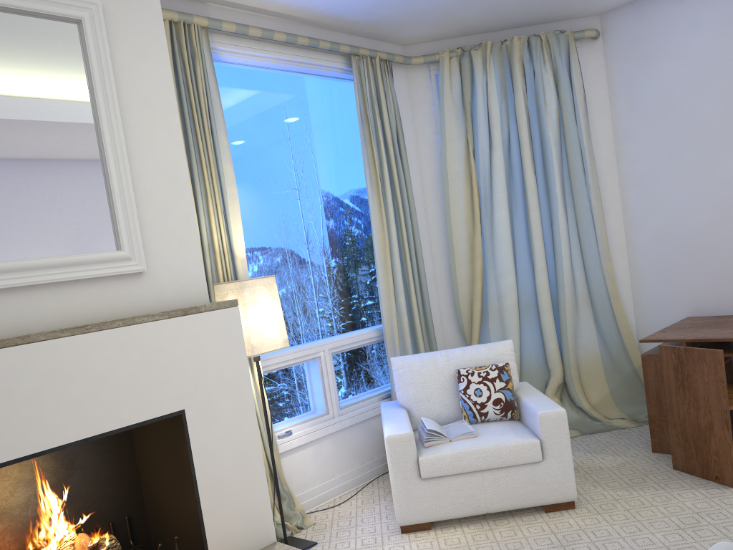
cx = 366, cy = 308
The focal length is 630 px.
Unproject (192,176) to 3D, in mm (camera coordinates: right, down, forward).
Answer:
(-771, -586, 2804)

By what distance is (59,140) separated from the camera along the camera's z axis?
81.7 inches

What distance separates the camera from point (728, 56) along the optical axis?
3.47 metres

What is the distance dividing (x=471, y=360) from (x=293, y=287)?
99 cm

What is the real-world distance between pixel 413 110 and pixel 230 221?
166 centimetres

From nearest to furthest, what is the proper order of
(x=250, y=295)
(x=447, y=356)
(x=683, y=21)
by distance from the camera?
(x=250, y=295) → (x=447, y=356) → (x=683, y=21)

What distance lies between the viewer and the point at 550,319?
3.91 m

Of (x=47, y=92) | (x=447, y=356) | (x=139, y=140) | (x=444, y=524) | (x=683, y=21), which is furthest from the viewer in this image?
(x=683, y=21)

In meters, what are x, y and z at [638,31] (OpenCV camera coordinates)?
(1.62, -1.65, 3.77)

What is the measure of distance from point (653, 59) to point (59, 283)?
3.46 m

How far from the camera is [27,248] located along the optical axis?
1.99m

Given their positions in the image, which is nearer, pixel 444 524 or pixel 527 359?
pixel 444 524

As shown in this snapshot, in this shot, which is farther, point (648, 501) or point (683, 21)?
point (683, 21)

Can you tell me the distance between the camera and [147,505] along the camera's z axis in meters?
2.58

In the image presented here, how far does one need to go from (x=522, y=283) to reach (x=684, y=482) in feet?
4.97

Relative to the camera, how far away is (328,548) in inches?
108

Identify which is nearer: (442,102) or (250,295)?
(250,295)

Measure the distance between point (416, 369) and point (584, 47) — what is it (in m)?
2.34

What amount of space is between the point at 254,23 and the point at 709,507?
3.02 m

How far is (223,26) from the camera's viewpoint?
2923mm

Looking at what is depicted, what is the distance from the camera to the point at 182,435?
2.27 m

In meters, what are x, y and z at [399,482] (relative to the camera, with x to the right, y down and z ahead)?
(0.14, 0.75, 2.75)

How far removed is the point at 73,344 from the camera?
1.99 metres
